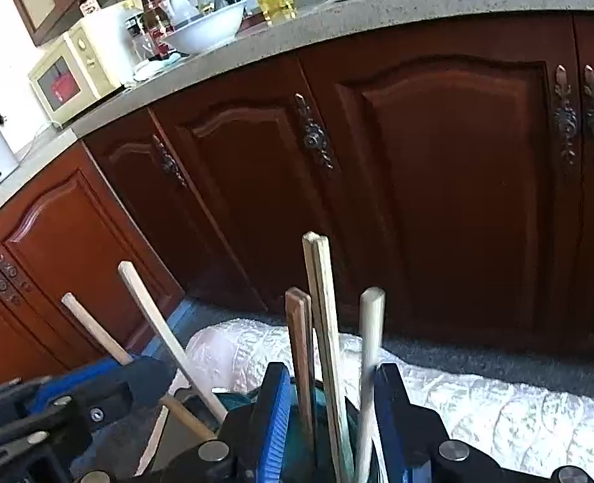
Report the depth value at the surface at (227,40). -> Depth: 68.5 cm.
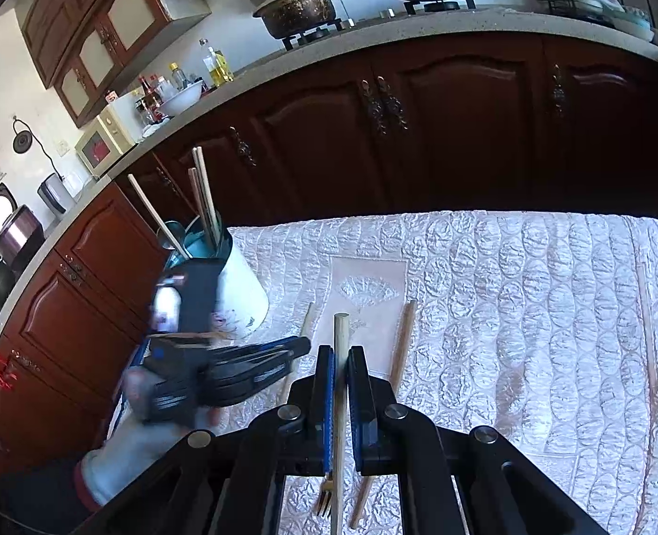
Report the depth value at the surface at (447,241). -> Depth: 30.0 cm.
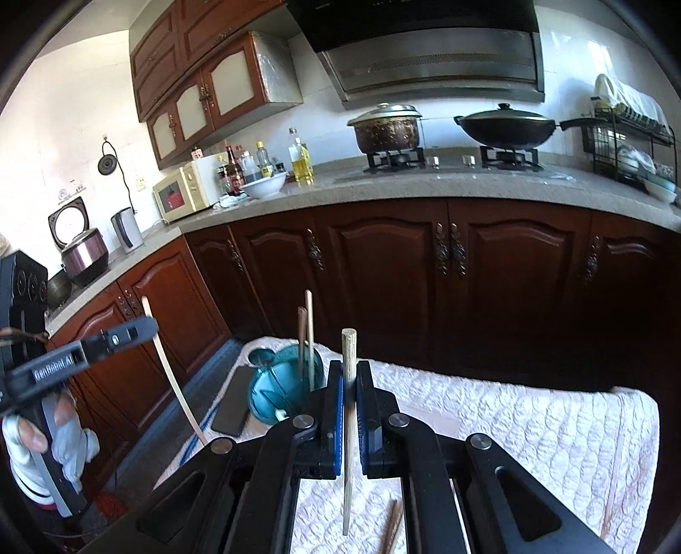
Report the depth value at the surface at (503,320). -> Depth: 68.6 cm.
